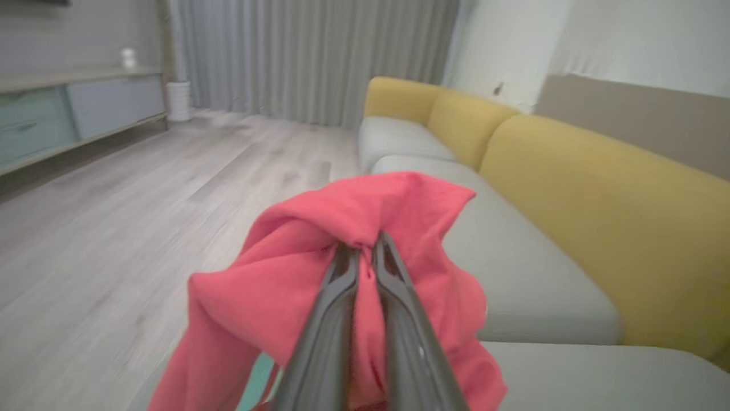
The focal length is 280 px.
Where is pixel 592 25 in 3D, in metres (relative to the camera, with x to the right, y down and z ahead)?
(1.141, -0.975, 1.337)

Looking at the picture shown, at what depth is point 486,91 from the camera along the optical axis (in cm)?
219.1

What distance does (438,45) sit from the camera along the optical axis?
3.047 m

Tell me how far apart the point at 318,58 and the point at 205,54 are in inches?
48.31

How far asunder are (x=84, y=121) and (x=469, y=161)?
2231 millimetres

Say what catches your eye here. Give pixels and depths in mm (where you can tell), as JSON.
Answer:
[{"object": "wooden floor", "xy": [114, 228], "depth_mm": 1168}, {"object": "red garment", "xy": [274, 285]}]

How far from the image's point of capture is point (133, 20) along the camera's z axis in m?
2.129

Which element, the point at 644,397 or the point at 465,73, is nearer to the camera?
the point at 644,397

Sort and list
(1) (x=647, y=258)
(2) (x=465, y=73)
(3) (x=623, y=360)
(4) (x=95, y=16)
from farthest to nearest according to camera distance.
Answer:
(2) (x=465, y=73), (4) (x=95, y=16), (1) (x=647, y=258), (3) (x=623, y=360)

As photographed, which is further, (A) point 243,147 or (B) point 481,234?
(A) point 243,147

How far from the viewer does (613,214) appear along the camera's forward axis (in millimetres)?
784

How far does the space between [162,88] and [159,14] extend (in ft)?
2.225

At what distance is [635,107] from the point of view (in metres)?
1.023

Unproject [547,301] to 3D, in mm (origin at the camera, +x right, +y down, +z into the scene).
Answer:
(442, 200, 668)

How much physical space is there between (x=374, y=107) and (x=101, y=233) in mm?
2141

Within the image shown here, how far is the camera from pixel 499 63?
6.690ft

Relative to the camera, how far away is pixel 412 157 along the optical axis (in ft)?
4.877

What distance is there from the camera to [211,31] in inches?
112.63
